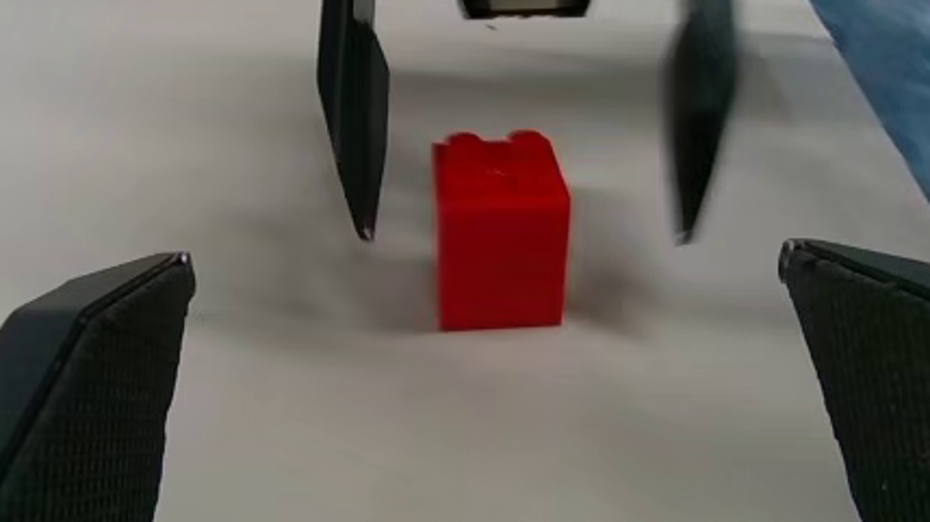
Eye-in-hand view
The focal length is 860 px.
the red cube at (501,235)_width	3 cm.
